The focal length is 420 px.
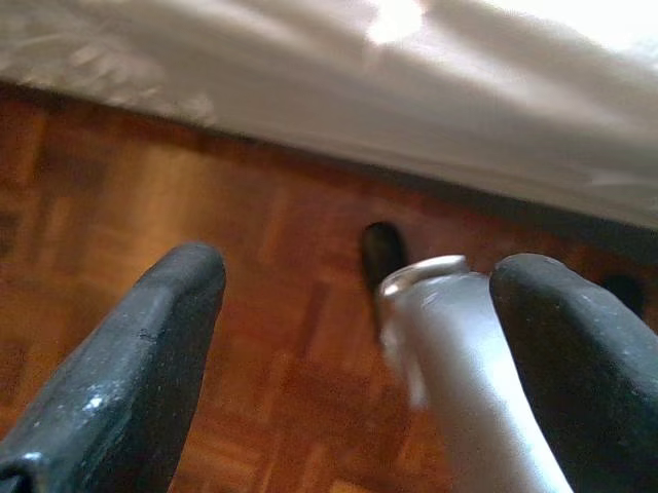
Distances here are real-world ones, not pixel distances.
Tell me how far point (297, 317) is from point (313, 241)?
0.129 m

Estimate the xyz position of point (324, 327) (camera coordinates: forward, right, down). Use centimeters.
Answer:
(67.7, -1.9, 13.1)

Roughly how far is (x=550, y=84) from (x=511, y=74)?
22mm

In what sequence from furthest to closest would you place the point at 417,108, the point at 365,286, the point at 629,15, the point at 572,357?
the point at 365,286, the point at 417,108, the point at 629,15, the point at 572,357

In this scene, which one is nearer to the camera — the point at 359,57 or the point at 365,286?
the point at 359,57

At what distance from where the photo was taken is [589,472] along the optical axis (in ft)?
0.224

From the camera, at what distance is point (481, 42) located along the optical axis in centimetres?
22.1

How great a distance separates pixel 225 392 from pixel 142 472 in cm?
69.6

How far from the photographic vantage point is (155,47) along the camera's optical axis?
279mm

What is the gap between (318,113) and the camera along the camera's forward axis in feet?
1.028

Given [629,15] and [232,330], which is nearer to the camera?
[629,15]

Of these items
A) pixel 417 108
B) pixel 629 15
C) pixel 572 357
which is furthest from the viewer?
pixel 417 108

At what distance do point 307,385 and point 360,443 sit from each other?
0.130m

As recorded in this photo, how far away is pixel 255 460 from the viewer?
0.706 metres

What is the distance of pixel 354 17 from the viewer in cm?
23.0

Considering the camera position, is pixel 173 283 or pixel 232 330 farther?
pixel 232 330

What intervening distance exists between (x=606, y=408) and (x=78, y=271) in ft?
2.682

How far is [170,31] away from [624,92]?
0.271 meters

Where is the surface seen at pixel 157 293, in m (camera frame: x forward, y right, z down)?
(0.072, -0.031, 0.008)

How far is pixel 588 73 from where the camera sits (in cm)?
21.6

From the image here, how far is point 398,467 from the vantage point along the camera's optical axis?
68.0 cm

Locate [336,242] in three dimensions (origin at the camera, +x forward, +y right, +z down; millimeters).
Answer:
(665, 1, -8)

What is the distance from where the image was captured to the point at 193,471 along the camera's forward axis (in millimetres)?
718
